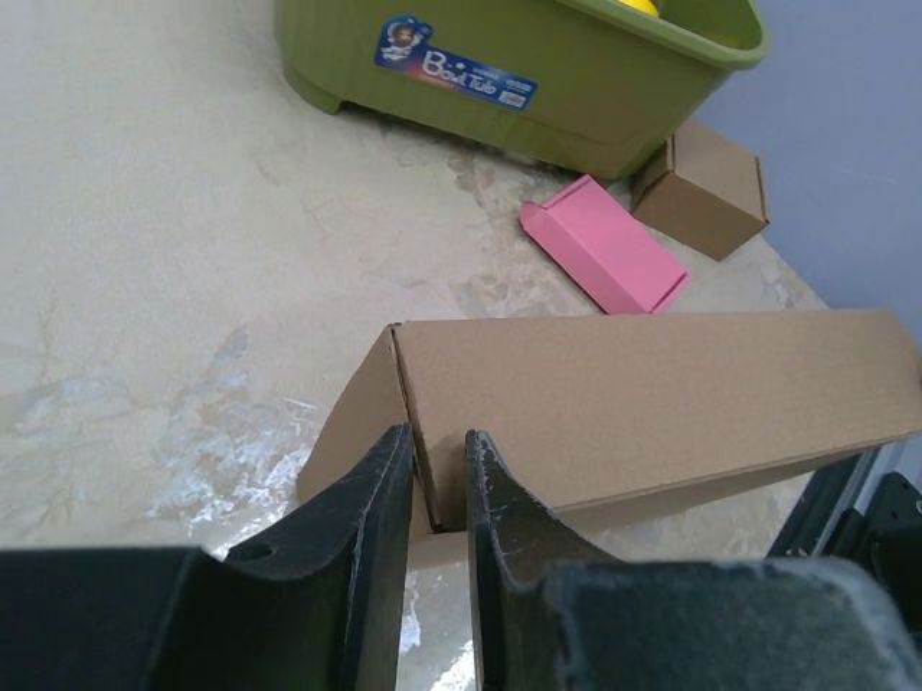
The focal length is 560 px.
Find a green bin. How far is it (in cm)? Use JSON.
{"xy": [578, 85], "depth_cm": 41.7}
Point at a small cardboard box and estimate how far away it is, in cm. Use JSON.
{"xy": [699, 190], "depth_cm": 50.1}
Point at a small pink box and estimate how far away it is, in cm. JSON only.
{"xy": [584, 229], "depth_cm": 46.1}
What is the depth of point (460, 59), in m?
0.396
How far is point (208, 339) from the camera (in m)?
0.326
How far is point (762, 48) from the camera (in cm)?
41.9
